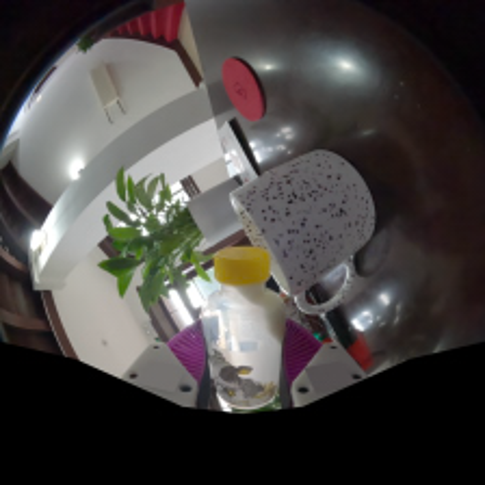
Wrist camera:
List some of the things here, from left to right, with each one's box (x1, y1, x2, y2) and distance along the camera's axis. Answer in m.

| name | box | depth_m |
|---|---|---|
| red round coaster | [223, 58, 264, 121] | 0.154 |
| white speckled mug | [230, 149, 375, 314] | 0.109 |

